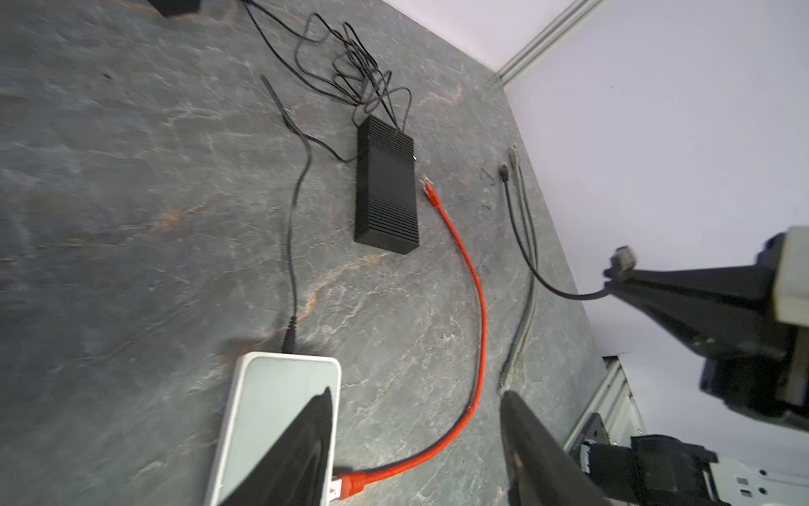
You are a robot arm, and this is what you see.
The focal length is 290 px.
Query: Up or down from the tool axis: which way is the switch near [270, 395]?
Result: down
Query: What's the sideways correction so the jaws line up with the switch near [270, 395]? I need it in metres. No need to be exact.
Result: 0.09 left
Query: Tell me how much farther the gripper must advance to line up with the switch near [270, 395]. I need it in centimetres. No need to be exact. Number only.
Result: 7
